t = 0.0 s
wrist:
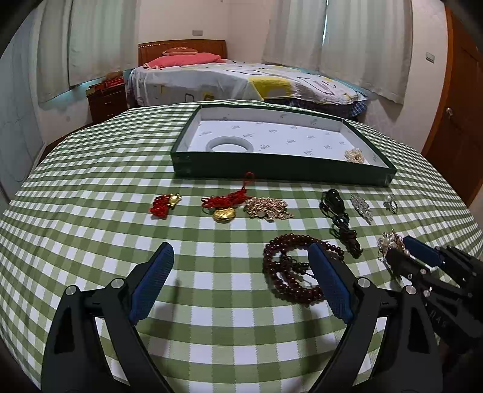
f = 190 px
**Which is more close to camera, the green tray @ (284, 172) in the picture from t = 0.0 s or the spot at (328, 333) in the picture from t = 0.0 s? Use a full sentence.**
Depth-wise, of the green tray @ (284, 172) in the picture from t = 0.0 s and the spot at (328, 333) in the picture from t = 0.0 s, the nearer is the spot at (328, 333) in the picture from t = 0.0 s.

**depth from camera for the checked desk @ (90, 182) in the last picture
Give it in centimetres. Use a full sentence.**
The camera sees the checked desk @ (90, 182) in the last picture at a depth of 20.3 centimetres.

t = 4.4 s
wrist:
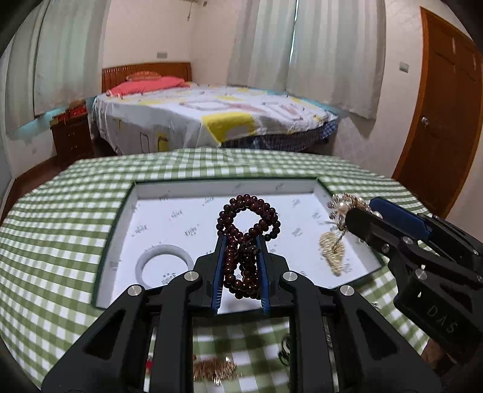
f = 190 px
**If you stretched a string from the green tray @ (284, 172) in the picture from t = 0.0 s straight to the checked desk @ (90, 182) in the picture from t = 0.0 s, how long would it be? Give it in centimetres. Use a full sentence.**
Going straight from the green tray @ (284, 172) in the picture from t = 0.0 s to the checked desk @ (90, 182) in the picture from t = 0.0 s covers 26.9 centimetres.

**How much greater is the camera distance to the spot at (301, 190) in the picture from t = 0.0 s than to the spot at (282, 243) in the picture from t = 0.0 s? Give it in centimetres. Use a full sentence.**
Compared with the spot at (282, 243) in the picture from t = 0.0 s, the spot at (301, 190) in the picture from t = 0.0 s is farther from the lens by 6.5 centimetres.

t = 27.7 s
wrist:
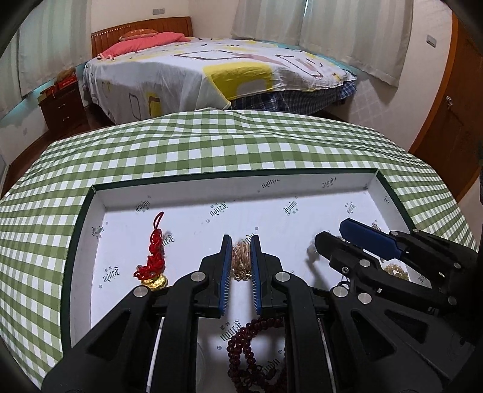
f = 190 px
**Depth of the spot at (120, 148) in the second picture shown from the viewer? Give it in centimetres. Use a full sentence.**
The distance between the lens and the spot at (120, 148) in the second picture shown is 103.9 centimetres.

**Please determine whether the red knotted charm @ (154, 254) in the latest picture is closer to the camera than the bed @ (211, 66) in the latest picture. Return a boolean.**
true

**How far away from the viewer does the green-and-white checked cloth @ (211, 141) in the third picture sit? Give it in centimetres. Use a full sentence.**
The distance between the lens and the green-and-white checked cloth @ (211, 141) in the third picture is 23.1 centimetres.

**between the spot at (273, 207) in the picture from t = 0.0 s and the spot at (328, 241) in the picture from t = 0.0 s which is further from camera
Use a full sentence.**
Of the pair the spot at (273, 207) in the picture from t = 0.0 s and the spot at (328, 241) in the picture from t = 0.0 s, the one farther out is the spot at (273, 207) in the picture from t = 0.0 s.

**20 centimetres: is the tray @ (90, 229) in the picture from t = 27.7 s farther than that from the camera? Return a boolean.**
false

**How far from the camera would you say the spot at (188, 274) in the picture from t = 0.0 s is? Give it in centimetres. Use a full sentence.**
The depth at the spot at (188, 274) in the picture from t = 0.0 s is 13.1 centimetres.

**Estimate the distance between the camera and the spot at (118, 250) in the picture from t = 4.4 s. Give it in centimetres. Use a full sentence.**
The estimated depth of the spot at (118, 250) in the picture from t = 4.4 s from the camera is 18.8 centimetres.

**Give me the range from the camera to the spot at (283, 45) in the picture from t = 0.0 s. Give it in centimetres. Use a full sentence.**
The z-distance from the camera to the spot at (283, 45) in the picture from t = 0.0 s is 155.6 centimetres.

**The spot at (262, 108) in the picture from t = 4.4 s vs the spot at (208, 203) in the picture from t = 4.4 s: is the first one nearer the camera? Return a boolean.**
false

